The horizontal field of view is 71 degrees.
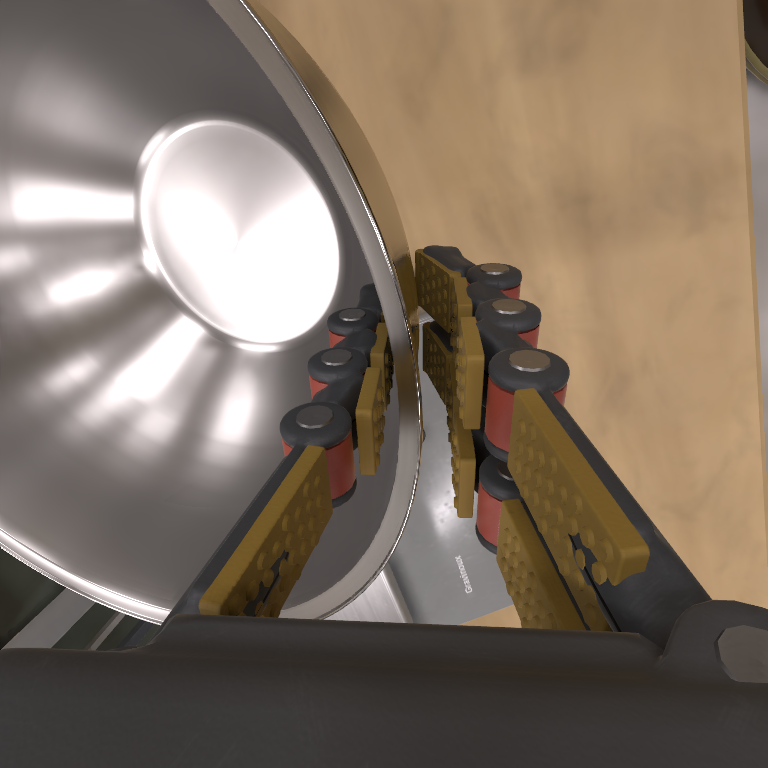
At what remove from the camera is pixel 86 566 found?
246 millimetres

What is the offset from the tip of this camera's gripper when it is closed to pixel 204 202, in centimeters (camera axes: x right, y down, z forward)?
(-9.8, -7.1, 9.3)

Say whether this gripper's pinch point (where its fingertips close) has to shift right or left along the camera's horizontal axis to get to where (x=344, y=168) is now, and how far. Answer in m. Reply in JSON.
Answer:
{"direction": "left", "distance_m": 0.019}

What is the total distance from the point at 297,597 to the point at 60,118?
22.5 cm

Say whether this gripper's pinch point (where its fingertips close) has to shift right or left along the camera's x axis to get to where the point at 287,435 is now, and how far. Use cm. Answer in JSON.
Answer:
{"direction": "left", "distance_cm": 3.0}

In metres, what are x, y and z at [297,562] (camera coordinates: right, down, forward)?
(-0.016, 0.032, 0.098)

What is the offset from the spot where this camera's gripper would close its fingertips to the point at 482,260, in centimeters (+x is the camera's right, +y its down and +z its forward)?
(6.2, -7.5, 23.1)

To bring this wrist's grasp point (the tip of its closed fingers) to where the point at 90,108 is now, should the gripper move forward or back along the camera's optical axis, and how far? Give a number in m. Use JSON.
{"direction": "forward", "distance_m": 0.064}

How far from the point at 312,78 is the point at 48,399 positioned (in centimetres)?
23.1

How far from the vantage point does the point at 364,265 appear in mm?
230

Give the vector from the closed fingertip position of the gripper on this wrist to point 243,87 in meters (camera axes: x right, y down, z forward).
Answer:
(-0.066, -0.099, 0.042)

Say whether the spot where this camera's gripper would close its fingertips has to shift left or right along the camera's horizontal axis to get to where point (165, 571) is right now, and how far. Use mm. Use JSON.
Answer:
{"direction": "left", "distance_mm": 111}

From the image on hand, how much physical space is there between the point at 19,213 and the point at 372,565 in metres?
0.235

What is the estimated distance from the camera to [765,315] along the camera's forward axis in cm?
111.8

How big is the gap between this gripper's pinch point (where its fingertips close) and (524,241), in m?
0.246

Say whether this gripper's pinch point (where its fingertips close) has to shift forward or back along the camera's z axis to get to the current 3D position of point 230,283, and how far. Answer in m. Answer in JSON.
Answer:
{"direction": "forward", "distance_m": 0.112}

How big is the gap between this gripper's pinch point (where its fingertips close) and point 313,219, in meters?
0.107

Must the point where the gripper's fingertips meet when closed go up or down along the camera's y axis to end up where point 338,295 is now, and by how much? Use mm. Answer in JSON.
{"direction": "up", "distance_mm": 26}

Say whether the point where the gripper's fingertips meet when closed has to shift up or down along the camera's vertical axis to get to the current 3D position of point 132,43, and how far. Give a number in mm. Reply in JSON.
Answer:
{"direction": "up", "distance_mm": 113}

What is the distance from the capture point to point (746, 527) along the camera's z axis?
42.6 cm
